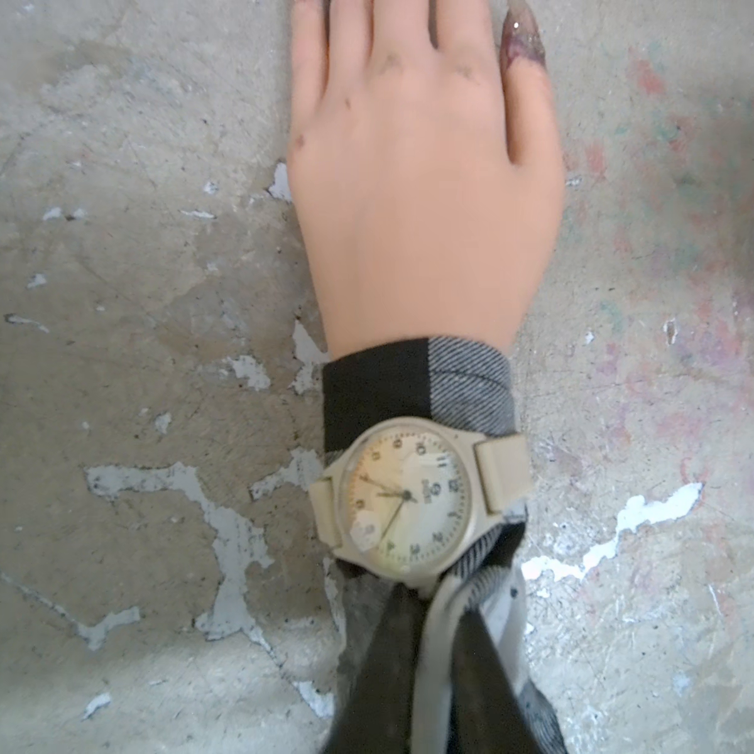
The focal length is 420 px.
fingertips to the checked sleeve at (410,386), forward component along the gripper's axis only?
The checked sleeve at (410,386): 2.6 centimeters.
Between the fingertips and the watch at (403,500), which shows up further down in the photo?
The fingertips are further down in the photo.
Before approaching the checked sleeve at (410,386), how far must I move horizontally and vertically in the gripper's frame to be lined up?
The gripper should go 0.6 centimeters left and 4.0 centimeters up.
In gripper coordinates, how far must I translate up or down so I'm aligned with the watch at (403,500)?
The up/down offset of the watch at (403,500) from the tool axis, in the gripper frame, is 2.4 centimeters up.
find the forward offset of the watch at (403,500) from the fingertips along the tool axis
0.7 centimeters or so.
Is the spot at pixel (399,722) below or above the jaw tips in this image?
The spot at pixel (399,722) appears below the jaw tips in the image.
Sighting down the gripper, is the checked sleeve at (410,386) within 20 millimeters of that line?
No.
